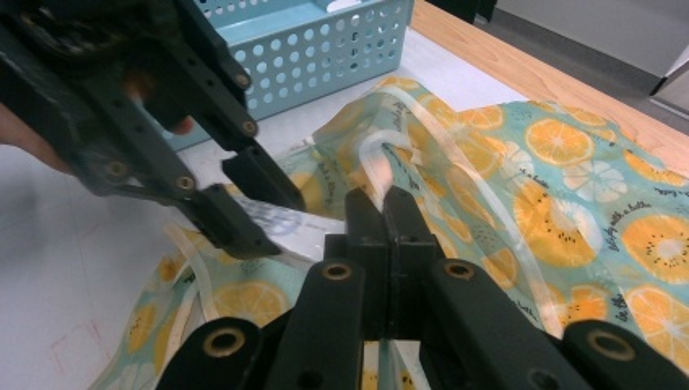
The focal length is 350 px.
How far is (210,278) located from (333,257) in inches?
6.39

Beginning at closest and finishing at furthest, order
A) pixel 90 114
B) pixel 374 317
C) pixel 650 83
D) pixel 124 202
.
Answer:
1. pixel 374 317
2. pixel 90 114
3. pixel 124 202
4. pixel 650 83

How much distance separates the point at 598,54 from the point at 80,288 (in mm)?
1747

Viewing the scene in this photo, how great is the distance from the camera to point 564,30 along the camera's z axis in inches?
56.66

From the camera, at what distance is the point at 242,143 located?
0.16 m

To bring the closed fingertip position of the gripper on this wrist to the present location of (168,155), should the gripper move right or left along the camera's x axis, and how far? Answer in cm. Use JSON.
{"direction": "left", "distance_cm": 7.1}

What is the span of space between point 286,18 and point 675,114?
1.47m

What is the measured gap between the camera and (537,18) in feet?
4.95

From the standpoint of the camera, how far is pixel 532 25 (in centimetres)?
153.6

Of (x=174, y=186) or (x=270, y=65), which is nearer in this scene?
(x=174, y=186)

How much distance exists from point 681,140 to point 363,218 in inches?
15.29

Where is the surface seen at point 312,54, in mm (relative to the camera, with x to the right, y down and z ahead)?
(-27, -123, 308)

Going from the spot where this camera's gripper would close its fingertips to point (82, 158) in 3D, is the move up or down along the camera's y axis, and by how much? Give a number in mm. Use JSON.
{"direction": "up", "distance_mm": 18}

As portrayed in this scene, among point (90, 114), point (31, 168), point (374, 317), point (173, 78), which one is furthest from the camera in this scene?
point (31, 168)

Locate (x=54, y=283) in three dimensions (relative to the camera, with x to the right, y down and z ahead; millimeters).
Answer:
(-193, 59, 234)

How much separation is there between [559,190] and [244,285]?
23.4cm

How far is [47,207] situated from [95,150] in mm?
223

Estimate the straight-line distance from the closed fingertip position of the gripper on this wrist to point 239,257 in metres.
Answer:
0.07

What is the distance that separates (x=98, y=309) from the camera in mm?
222

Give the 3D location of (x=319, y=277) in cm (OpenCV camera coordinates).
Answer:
(-0.5, 1.6, 7.0)

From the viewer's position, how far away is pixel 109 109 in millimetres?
113

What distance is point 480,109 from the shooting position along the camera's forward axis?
0.31m

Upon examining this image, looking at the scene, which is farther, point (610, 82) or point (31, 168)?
point (610, 82)

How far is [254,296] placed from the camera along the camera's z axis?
0.22 metres

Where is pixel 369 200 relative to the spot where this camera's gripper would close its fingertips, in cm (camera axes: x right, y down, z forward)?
(-0.1, -0.5, 0.1)

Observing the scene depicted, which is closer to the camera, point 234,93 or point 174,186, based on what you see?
point 174,186

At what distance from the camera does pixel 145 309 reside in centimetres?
21.8
